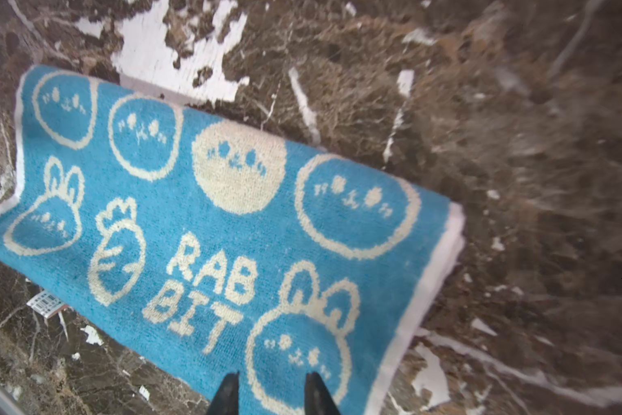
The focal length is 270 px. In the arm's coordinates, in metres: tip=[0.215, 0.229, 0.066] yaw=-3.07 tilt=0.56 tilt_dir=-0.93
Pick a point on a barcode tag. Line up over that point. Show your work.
Barcode tag: at (46, 303)
Spot straight below the gripper: (293, 343)
Offset right in the image ≈ -0.179 m
Offset up in the image ≈ 0.004 m
Image right, in the arm's axes = (cos(yaw), sin(yaw)) = (cos(-3.07), sin(-3.07)) = (-0.997, -0.072)
Image up, in the arm's axes = (-sin(yaw), cos(yaw)) = (0.072, -0.997)
Move = offset right × image right + offset up × image up = -0.179 × (-0.997, -0.072) + 0.004 × (0.072, -0.997) = (0.179, 0.009) m
New position = tip + move = (0.215, 0.229) + (0.179, 0.009) = (0.394, 0.238) m
Length of the move = √(0.179² + 0.009²) = 0.179 m
Lined up to begin with (within 0.02 m)? 0.179 ≥ 0.02, so no
